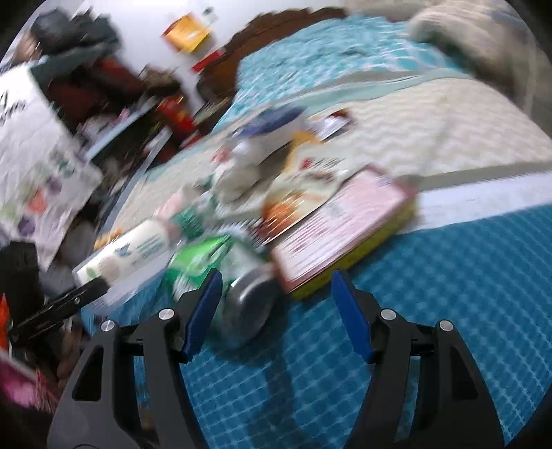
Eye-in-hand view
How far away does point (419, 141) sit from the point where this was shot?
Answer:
200 millimetres.
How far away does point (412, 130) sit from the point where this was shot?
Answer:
217 millimetres.
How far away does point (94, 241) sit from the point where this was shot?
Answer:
781 millimetres.
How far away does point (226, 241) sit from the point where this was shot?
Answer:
163 millimetres.
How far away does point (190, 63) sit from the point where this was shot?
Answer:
1616 millimetres.
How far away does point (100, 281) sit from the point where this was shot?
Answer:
146 millimetres.
